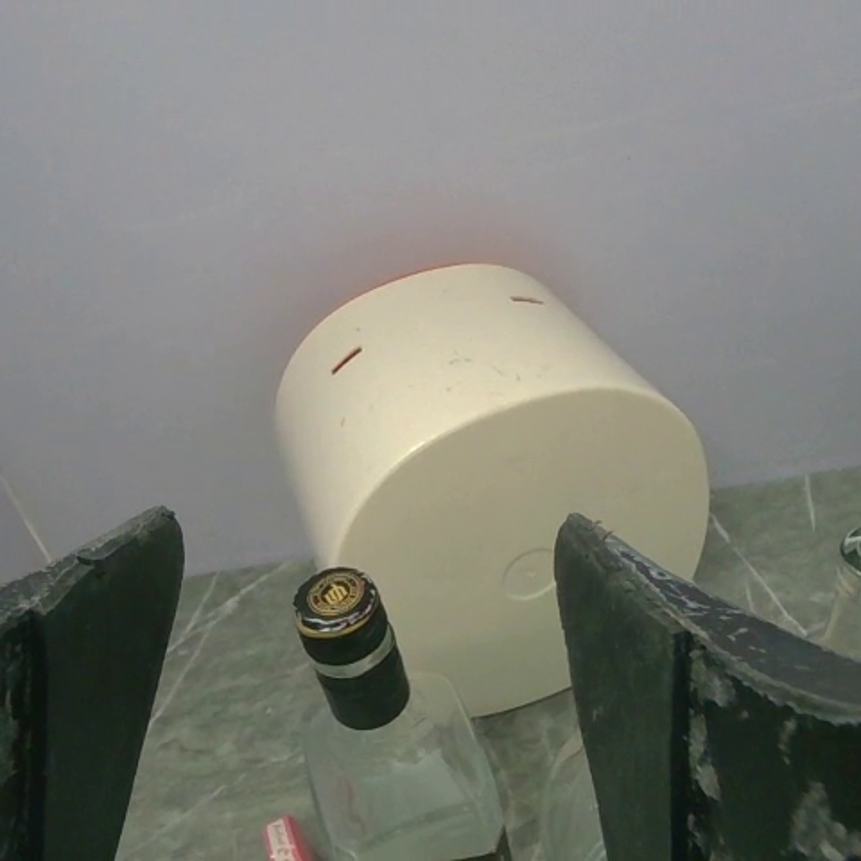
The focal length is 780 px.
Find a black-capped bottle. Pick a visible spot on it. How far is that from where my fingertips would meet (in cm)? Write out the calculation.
Where the fingertips would meet: pixel (366, 526), depth ~ 14.9 cm
Black-capped bottle: pixel (397, 763), depth ~ 26.9 cm
Ahead = object depth - fingertip depth = 26.9 - 14.9 = 12.0 cm
Right of the fingertips ~ 0.6 cm
Down from the fingertips ~ 9.7 cm
Straight-line distance = sqrt(ahead**2 + right**2 + down**2) = sqrt(12.0**2 + 0.6**2 + 9.7**2) = 15.4 cm
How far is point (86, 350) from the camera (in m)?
0.588
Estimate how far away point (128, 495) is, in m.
0.663
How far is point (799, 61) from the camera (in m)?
0.472
